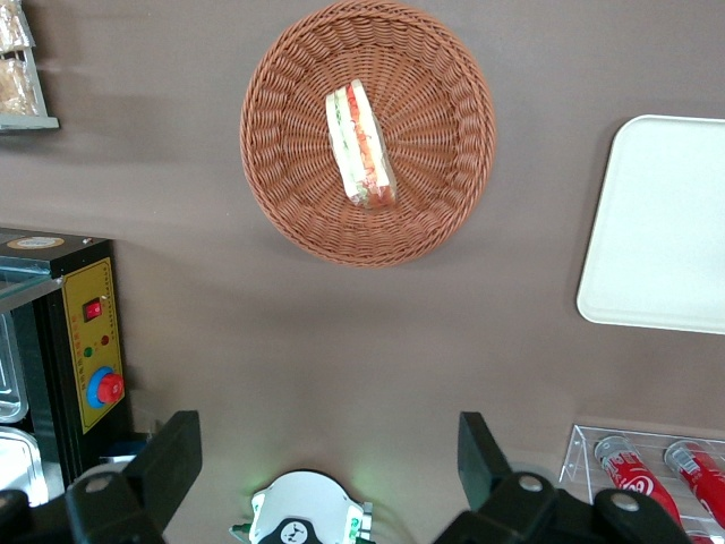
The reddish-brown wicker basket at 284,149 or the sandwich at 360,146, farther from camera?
the reddish-brown wicker basket
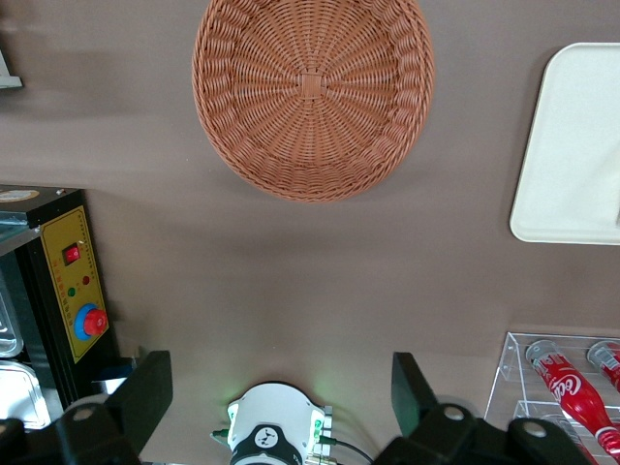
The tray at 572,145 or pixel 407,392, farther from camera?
the tray at 572,145
